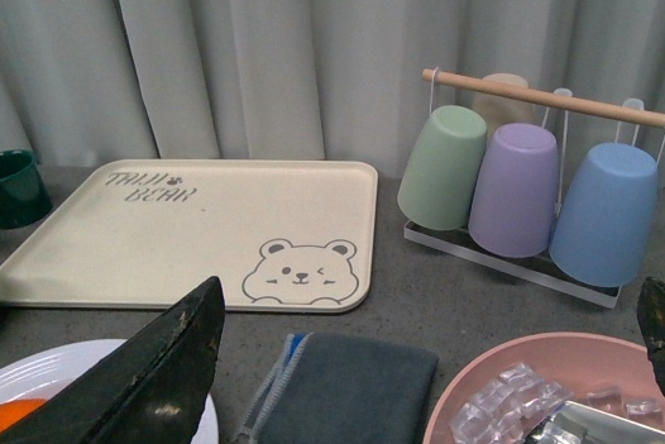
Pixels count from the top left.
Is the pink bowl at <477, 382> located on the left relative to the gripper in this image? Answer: no
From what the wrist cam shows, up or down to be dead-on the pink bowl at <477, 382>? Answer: down
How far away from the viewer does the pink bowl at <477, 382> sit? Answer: 308 mm
